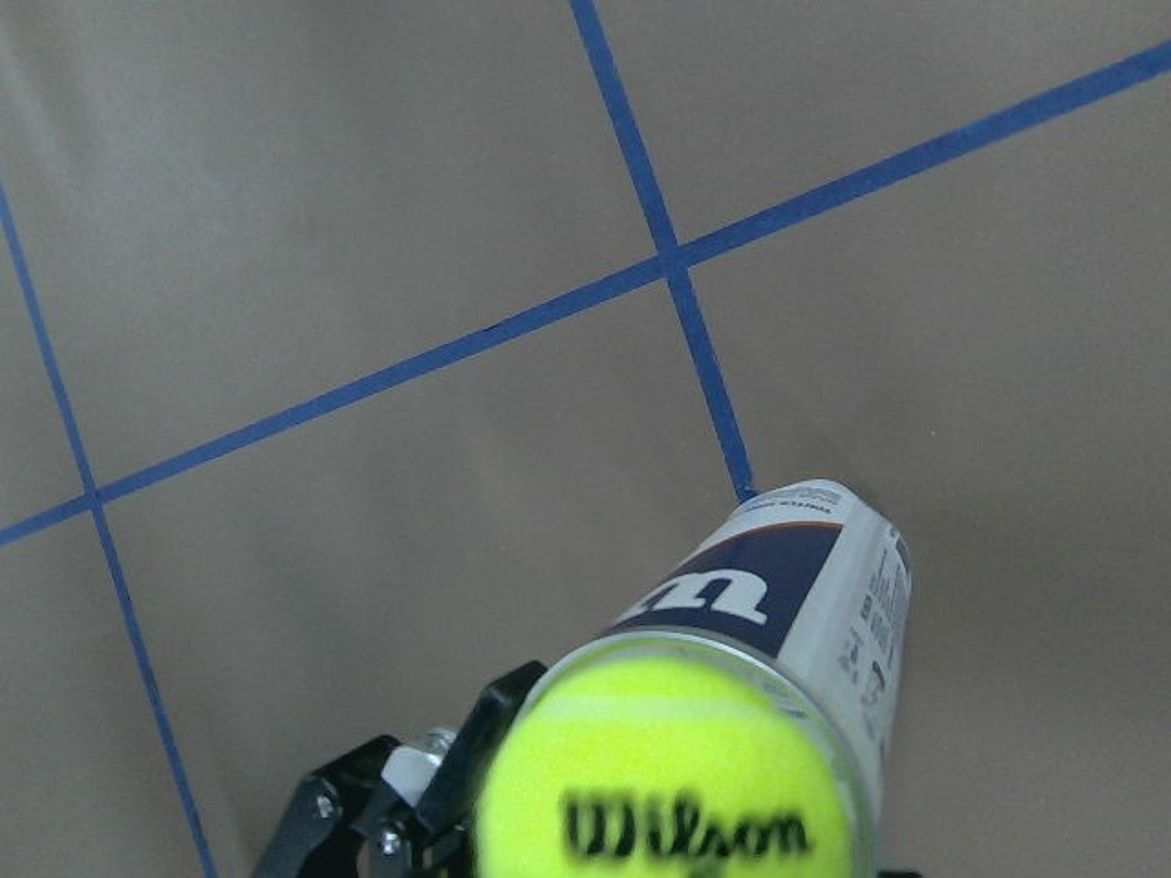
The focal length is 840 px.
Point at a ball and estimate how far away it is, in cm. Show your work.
Location: (672, 805)
Edge pixels: (491, 766), (827, 766)
Apparent size = 827 - 491 = 336 px
Actual size ≈ 4.8 cm
Depth = focal length × actual size / apparent size = 840 × 4.8 / 336 = 12.0 cm
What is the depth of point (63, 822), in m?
0.578
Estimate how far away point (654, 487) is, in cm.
38.4
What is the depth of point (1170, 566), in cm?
30.9
